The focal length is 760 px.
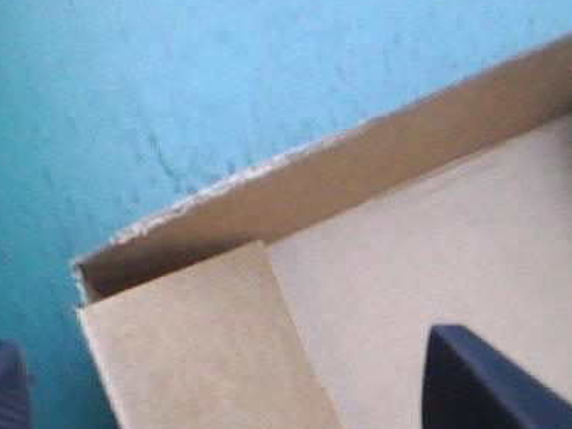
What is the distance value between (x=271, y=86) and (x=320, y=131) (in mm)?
29

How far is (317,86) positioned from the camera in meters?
0.33

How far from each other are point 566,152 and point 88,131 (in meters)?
0.21

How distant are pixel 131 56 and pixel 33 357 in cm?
13.5

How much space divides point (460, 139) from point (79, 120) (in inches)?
6.17

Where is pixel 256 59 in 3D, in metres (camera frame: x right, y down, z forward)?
(-0.013, -0.068, 0.332)

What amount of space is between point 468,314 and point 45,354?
17.8cm

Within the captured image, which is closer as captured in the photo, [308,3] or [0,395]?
[0,395]

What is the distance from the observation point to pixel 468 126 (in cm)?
26.1

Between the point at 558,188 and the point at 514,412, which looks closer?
the point at 514,412

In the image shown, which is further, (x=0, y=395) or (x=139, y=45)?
(x=139, y=45)

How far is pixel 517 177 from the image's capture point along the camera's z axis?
0.34 metres

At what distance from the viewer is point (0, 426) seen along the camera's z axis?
0.335ft

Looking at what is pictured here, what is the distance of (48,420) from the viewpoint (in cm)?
30.7

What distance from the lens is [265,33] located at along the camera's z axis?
333 mm

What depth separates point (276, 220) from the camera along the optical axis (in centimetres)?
25.8

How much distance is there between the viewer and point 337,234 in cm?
32.7

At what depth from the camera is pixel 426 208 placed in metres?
0.33

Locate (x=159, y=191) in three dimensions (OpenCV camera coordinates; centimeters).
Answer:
(-5.4, -1.0, 32.2)

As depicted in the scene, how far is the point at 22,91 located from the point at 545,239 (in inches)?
9.18

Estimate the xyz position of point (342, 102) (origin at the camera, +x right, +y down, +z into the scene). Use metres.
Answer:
(0.024, -0.049, 0.335)
